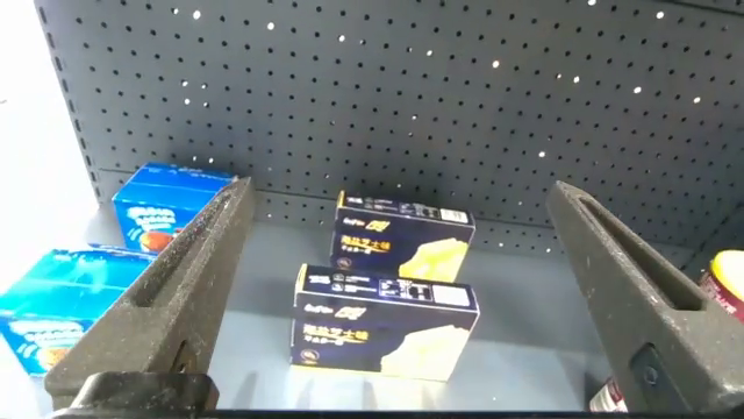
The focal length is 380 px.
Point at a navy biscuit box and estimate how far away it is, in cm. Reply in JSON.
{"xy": [380, 324], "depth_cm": 37.6}
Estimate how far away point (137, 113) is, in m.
0.499
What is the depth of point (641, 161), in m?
0.536
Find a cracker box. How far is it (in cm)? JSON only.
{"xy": [401, 239], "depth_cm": 50.2}
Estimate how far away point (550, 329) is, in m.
0.507
